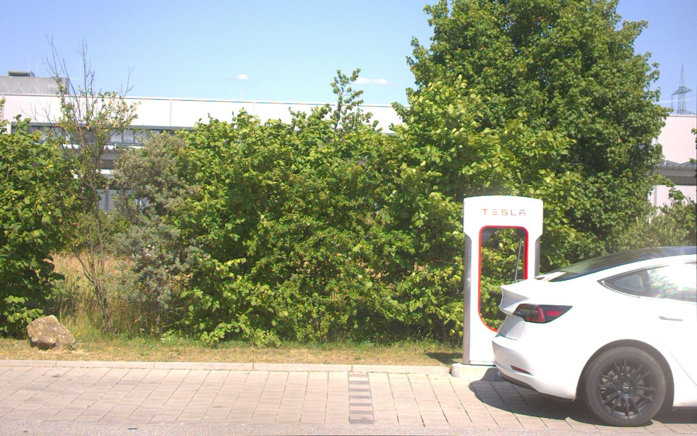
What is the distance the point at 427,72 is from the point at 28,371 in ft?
25.3

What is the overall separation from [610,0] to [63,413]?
10.7m

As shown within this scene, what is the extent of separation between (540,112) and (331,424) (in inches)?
316

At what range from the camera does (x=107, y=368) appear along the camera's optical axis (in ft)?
41.5

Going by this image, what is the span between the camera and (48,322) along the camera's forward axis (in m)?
15.2

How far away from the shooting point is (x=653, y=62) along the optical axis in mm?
18468

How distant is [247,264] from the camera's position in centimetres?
1447

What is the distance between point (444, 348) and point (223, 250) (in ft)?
9.48

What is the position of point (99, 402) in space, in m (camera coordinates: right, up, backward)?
(-2.14, -1.62, -10.76)

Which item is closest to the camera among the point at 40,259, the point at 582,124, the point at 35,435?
the point at 35,435

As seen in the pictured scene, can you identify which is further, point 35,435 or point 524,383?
point 524,383

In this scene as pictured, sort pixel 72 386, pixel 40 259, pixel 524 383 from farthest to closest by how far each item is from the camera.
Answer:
pixel 40 259, pixel 72 386, pixel 524 383

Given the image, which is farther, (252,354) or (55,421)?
(252,354)

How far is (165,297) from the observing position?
1523 centimetres

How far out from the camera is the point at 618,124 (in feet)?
55.7

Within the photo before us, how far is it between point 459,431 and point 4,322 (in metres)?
7.10

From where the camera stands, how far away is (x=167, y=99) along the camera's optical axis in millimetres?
75344

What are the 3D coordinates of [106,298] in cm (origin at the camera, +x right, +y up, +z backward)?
(-333, -117, -1726)

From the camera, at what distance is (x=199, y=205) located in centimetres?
1427

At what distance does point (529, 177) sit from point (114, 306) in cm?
540

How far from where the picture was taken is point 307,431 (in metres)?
9.57

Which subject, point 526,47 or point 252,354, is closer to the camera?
point 252,354

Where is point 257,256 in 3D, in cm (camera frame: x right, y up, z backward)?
(-110, -53, -1545)
